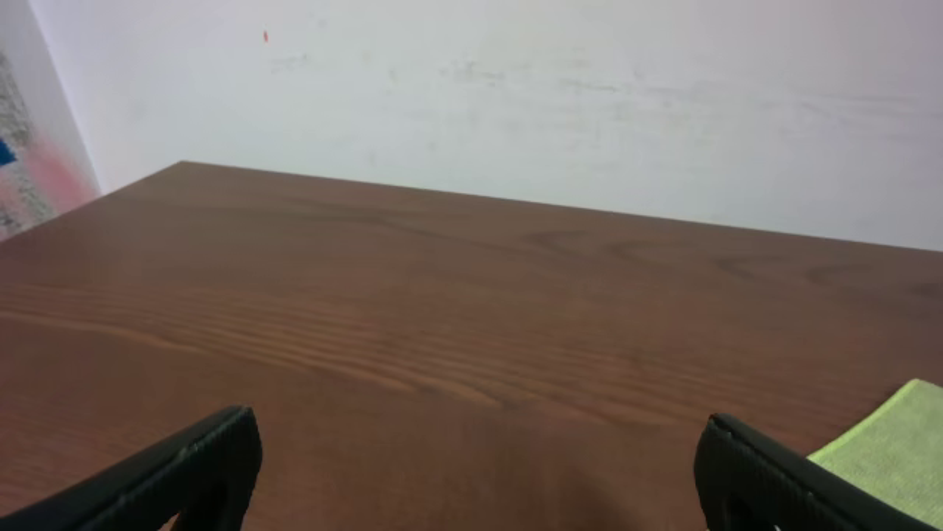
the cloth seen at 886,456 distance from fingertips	33.9 cm.
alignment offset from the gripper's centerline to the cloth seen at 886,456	25.9 cm right and 16.6 cm down.
